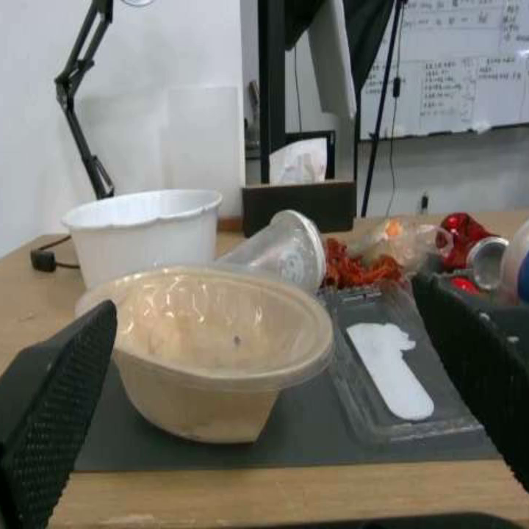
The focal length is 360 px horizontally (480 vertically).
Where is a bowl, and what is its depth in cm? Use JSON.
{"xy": [211, 340], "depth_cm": 31.1}
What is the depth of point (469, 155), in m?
2.74
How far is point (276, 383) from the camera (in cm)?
19.8
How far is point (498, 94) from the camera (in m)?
2.40
